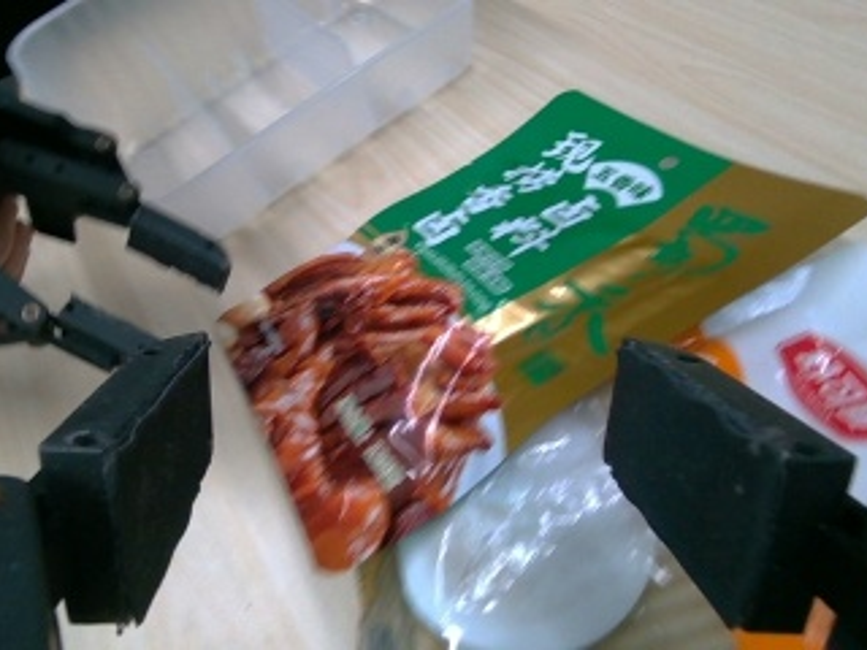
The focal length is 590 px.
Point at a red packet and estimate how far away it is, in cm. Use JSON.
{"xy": [375, 380], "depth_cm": 23.0}
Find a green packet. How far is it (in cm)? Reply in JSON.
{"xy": [575, 204], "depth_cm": 26.4}
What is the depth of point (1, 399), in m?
0.313
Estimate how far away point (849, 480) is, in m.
0.062
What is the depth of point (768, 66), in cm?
29.6
